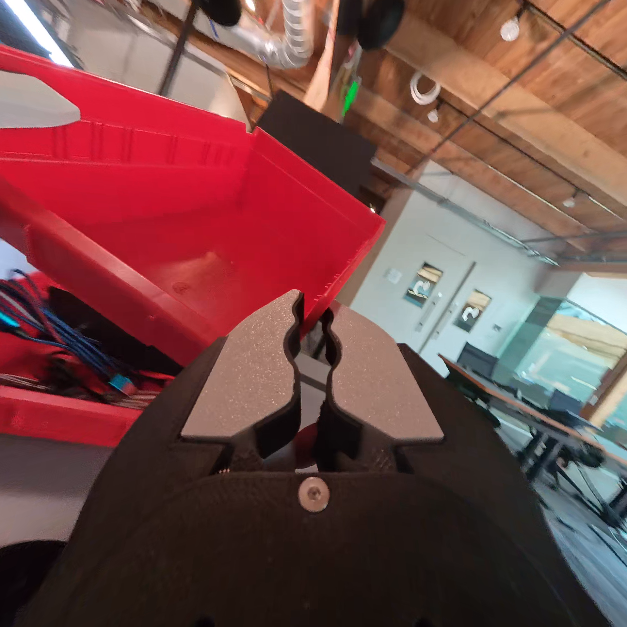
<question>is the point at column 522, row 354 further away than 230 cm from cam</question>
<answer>Yes</answer>
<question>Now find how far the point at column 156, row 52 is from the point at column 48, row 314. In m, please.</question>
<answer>Around 5.950 m</answer>
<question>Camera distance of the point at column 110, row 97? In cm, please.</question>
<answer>Around 18.3 cm</answer>
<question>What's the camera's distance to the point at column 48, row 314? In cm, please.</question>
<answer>Around 26.6 cm</answer>
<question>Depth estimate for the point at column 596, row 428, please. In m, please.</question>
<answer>Around 1.975 m</answer>
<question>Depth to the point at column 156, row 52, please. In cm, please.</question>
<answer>Around 406.6 cm</answer>
